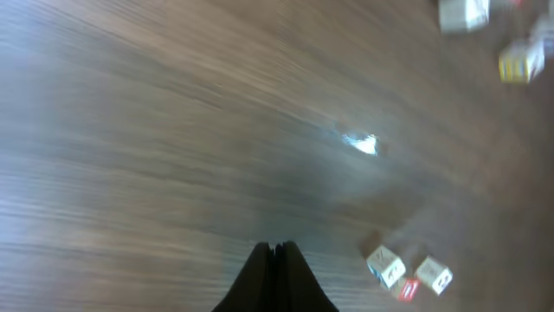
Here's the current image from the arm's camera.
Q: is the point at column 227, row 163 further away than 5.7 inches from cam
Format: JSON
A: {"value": true}
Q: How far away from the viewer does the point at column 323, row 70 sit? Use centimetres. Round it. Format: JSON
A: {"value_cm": 25}
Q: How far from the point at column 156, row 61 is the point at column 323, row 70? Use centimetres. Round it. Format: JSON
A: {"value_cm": 13}
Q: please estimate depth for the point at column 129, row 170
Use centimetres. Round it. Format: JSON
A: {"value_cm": 20}
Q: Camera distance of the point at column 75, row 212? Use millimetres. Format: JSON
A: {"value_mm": 196}
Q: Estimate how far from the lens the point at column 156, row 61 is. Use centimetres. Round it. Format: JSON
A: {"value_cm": 19}
